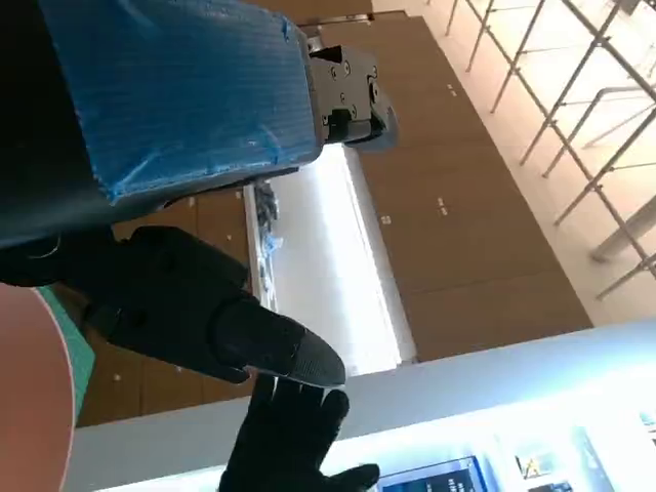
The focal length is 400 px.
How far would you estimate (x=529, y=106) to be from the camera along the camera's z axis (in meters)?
3.135

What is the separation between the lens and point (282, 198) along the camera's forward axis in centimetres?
256.8

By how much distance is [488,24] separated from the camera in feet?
11.171

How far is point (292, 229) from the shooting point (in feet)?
8.050

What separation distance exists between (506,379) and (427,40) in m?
2.880

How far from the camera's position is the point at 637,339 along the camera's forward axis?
1.118 meters

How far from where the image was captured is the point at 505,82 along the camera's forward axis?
10.439 feet

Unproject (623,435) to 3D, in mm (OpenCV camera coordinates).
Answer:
(809, 508, 1084)

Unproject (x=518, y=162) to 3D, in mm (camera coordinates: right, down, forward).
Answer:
(1380, -621, 2881)

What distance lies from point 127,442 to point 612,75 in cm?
343.3

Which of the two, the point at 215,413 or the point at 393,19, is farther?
the point at 393,19

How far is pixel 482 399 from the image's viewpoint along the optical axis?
1.017m

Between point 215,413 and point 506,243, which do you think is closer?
point 215,413

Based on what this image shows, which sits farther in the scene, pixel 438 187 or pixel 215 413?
pixel 438 187

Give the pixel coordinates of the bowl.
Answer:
[30, 390]

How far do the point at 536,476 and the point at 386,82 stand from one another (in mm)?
2544

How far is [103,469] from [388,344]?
1.329m

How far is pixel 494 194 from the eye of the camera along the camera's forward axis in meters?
2.316
